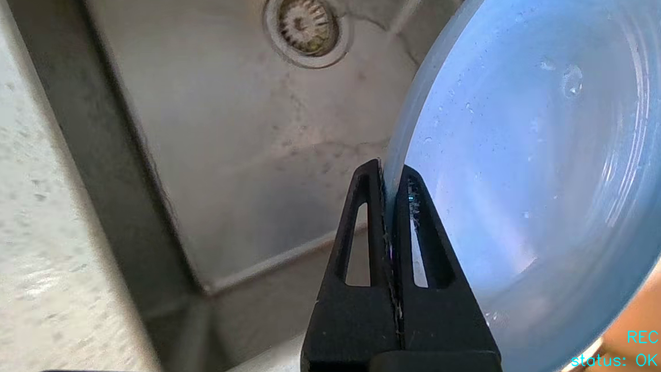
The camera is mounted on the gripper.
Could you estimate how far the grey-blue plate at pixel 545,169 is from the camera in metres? 0.184 meters
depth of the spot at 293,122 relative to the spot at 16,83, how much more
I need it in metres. 0.283 meters
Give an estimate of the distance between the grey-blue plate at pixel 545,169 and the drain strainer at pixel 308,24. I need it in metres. 0.398 meters
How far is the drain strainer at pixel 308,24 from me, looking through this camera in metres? 0.496 meters
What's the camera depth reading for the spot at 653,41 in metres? 0.171 meters
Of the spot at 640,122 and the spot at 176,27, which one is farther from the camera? the spot at 176,27
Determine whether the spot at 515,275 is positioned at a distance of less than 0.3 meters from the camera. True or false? true
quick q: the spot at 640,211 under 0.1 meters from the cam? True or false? false
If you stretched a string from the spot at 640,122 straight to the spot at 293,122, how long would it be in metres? 0.362 meters
